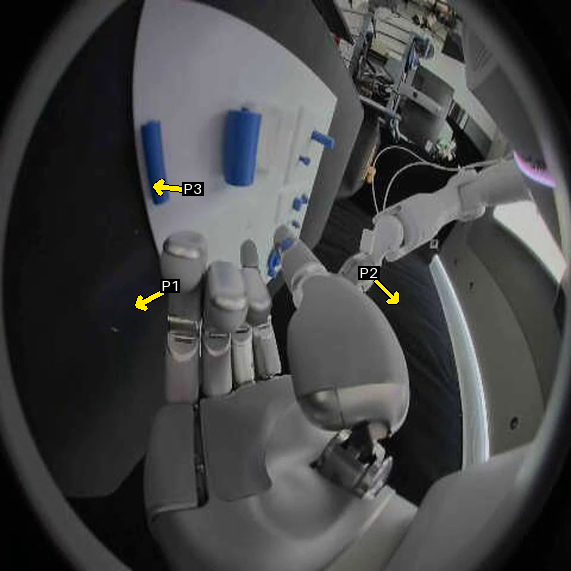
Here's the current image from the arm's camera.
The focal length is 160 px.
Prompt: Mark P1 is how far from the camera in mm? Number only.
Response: 124

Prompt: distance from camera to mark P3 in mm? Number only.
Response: 90

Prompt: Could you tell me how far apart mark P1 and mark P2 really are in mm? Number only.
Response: 1721

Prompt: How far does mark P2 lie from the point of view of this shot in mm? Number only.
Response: 1296

